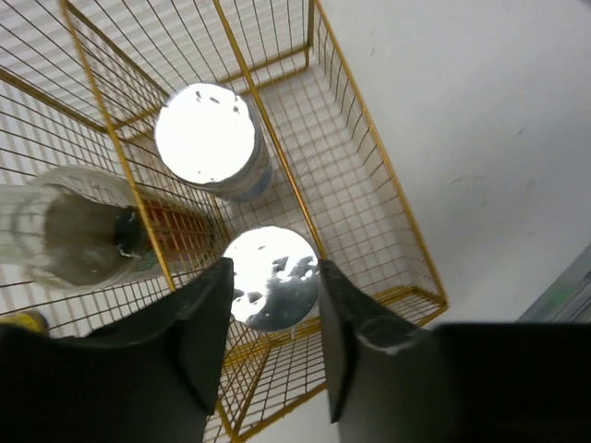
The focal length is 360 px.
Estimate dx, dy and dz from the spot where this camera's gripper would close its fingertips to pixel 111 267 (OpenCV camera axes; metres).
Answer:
(-0.082, 0.004, 0.028)

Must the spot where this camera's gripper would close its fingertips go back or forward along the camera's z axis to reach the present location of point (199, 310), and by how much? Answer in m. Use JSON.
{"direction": "back", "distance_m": 0.055}

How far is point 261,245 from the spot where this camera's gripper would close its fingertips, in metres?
0.048

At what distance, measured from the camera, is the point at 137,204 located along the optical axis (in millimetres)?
190

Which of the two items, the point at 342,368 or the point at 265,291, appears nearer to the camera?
the point at 342,368

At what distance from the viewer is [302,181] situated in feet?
1.244

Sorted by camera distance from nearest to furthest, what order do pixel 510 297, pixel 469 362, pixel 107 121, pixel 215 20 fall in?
pixel 469 362 < pixel 107 121 < pixel 510 297 < pixel 215 20

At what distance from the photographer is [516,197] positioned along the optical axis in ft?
1.218

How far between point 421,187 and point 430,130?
61 millimetres

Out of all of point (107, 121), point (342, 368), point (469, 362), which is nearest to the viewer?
point (469, 362)

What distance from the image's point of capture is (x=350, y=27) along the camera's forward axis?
0.385 metres

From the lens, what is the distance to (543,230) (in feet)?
1.210

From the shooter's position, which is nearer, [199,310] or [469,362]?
[469,362]

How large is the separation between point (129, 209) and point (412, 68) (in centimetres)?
32.9

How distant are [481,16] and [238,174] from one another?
1.148 ft

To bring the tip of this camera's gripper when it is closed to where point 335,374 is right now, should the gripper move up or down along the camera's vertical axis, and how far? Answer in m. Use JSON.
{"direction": "down", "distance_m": 0.024}

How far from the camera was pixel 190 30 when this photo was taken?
39.2cm

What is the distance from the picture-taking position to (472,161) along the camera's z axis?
1.229 feet

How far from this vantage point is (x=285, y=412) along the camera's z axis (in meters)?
0.190

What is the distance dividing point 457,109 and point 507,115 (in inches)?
2.05

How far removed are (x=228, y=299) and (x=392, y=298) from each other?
25.0cm

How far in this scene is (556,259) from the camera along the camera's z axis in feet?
1.204

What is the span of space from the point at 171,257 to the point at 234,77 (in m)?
0.218

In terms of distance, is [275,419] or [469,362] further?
[275,419]

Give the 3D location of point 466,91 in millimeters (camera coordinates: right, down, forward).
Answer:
(187, -140, 378)

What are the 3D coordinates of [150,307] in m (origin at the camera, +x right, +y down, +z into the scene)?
(-0.035, 0.021, 0.091)

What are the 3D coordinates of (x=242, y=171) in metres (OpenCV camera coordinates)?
(-0.026, -0.030, 0.203)
